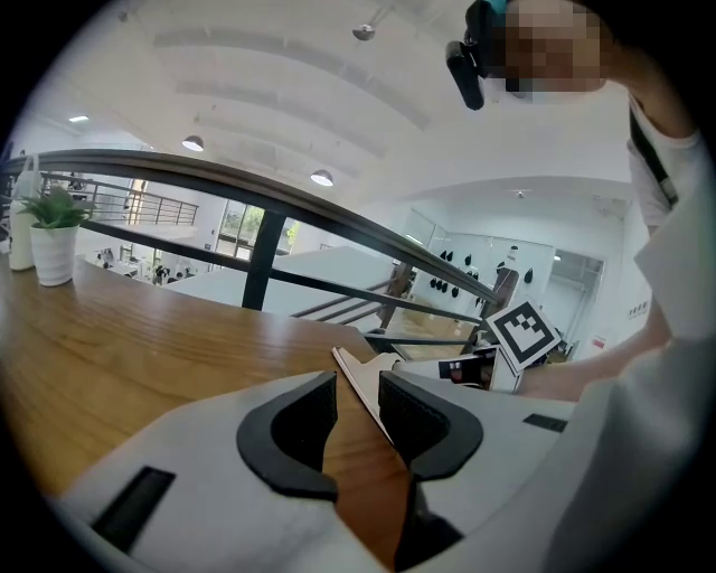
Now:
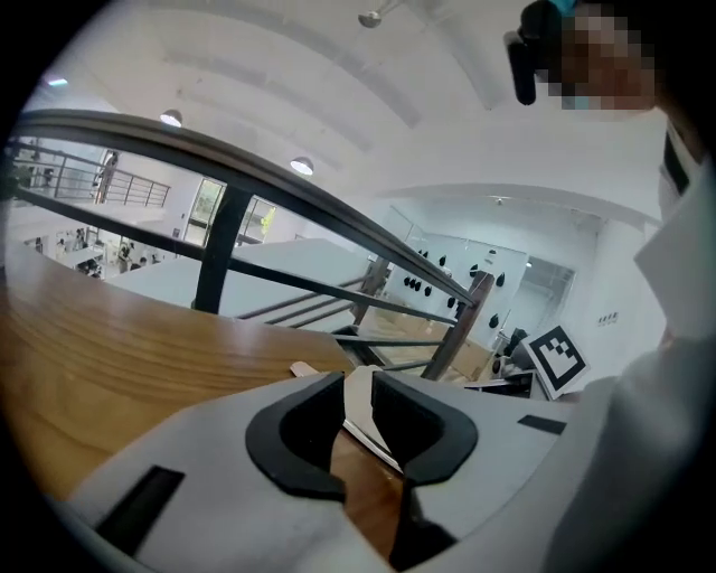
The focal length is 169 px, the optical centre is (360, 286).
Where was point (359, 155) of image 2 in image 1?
[376, 161]
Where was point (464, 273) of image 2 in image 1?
[492, 271]
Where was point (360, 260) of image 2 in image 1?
[386, 264]
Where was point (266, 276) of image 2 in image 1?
[302, 283]
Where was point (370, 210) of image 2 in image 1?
[391, 215]
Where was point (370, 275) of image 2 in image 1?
[395, 279]
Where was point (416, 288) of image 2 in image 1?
[443, 289]
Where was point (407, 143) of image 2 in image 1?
[421, 146]
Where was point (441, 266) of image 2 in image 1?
[466, 266]
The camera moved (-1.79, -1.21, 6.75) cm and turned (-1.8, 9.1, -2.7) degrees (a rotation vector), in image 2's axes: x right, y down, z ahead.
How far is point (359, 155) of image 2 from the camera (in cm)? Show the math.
Same point in image 1: (376, 161)
Lens distortion: too large to triangulate
Depth ~ 392.0 cm
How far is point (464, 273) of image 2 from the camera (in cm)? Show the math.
Same point in image 1: (492, 271)
Lens distortion: too large to triangulate
Depth ~ 336.6 cm
